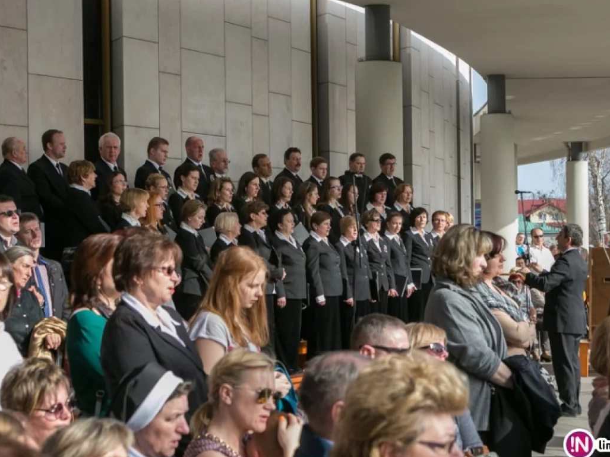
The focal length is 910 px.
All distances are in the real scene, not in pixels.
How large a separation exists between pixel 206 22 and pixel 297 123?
2.23 meters

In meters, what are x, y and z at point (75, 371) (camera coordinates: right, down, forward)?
(-0.93, 0.58, 3.70)

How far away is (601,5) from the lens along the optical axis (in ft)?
41.6

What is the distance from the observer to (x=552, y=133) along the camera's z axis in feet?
89.6

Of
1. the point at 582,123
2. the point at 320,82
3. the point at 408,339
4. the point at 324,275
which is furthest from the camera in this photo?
the point at 582,123

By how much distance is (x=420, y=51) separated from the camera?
706 inches

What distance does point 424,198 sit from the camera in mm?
17819

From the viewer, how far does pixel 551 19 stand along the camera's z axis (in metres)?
13.4

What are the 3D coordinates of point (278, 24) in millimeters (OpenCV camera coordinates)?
(-387, -3025, 13485)

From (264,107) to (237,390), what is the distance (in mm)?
10322

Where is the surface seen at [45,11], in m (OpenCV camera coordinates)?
(-2.89, -2.42, 10.18)

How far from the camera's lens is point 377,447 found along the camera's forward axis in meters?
1.99

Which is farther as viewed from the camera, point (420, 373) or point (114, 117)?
point (114, 117)

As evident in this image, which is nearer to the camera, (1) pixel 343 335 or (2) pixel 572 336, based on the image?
(2) pixel 572 336

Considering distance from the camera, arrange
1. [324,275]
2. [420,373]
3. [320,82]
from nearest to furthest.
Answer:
[420,373] → [324,275] → [320,82]

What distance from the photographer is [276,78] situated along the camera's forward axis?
1336 cm

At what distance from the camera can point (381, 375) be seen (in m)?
2.07

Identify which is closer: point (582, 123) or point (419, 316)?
point (419, 316)

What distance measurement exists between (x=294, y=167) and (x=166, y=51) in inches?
88.5

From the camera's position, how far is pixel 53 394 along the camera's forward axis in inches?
122

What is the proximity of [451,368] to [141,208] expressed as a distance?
586 centimetres

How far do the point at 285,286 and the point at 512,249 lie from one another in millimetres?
9560

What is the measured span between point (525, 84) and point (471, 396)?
51.3 ft
